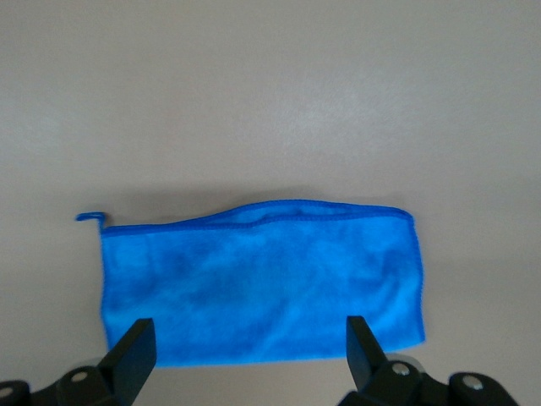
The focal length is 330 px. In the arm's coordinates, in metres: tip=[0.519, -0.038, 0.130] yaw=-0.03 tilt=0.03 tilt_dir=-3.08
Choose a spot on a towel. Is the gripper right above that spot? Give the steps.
Towel: pixel (258, 282)
Where the gripper would land: (263, 252)
Gap right in the picture ≈ -0.005 m
Gap up in the picture ≈ -0.028 m
Picture right, in the arm's axes = (cos(yaw), sin(yaw)) = (cos(-0.03), sin(-0.03)) = (1.000, -0.030)
Picture up, in the arm's axes = (-sin(yaw), cos(yaw)) = (0.030, 1.000)
Move = gap right * picture right + gap up * picture up = -0.005 * (1.000, -0.030) + (-0.028) * (0.030, 1.000) = (-0.006, -0.028) m
Target = tip + move = (0.519, -0.038) + (-0.006, -0.028) = (0.513, -0.066) m
Distance to move = sqrt((-0.006)^2 + (-0.028)^2) = 0.029 m
Lined up (within 0.02 m)? 0.029 >= 0.02, so no
